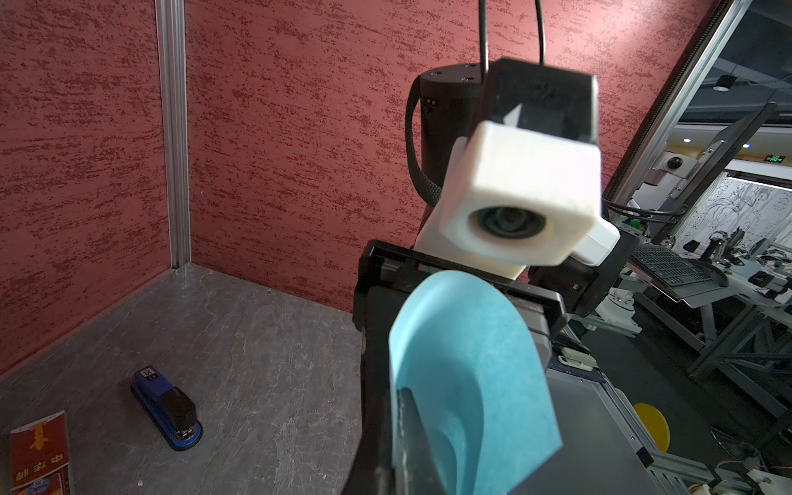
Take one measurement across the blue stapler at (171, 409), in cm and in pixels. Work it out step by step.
Real size ≈ 15.2 cm
Opposite edges: (142, 369), (195, 443)
Size in the image = √((195 − 142)² + (443 − 369)²) = 91 px
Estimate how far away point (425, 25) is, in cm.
56.0
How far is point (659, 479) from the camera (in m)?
0.61
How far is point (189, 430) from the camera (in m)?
0.43
